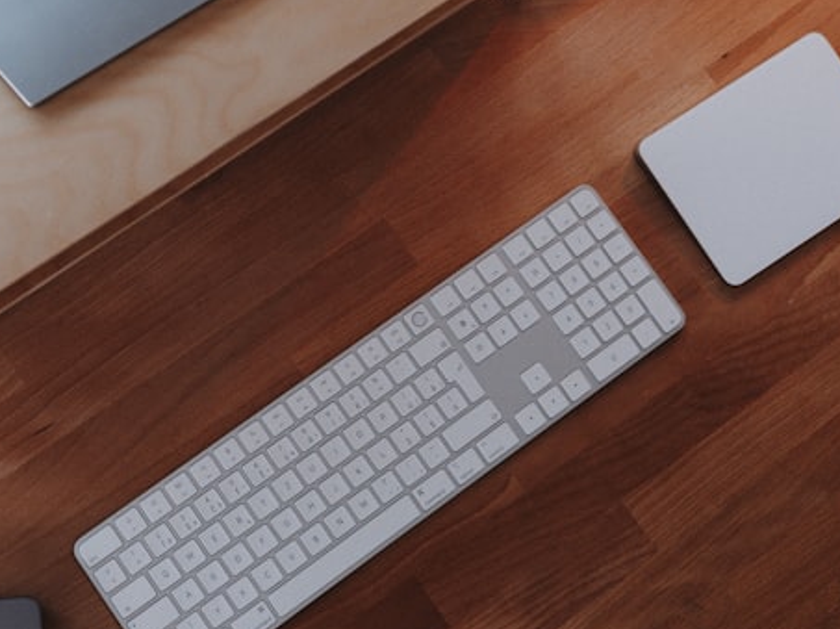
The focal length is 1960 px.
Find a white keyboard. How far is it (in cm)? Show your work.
Location: (373, 438)
Endpoints: (123, 622), (635, 249)
Apparent span = sqrt((635 - 123)^2 + (622 - 249)^2) = 633 px
Real span: about 41.0 cm
Distance from the camera = focal length * real span / apparent span = 1960 * 41.0 / 633 = 127.0 cm
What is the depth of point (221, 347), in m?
1.288
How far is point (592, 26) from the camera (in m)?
1.354
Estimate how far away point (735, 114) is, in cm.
133.7
